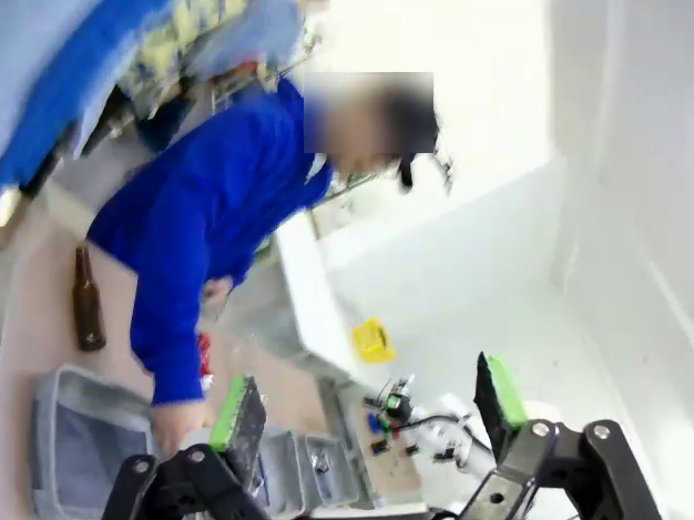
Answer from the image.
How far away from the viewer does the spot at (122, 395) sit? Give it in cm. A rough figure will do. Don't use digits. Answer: Fifty-five centimetres.
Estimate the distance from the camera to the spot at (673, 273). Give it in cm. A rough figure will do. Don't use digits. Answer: One hundred sixty-five centimetres.
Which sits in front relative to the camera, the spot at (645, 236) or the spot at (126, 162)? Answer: The spot at (645, 236).
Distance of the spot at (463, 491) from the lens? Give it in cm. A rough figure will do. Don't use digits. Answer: Three hundred nine centimetres.
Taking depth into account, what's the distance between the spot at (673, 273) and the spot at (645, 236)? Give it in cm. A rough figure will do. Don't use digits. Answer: Twenty-seven centimetres.
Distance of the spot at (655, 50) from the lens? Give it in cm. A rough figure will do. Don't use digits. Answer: One hundred eight centimetres.
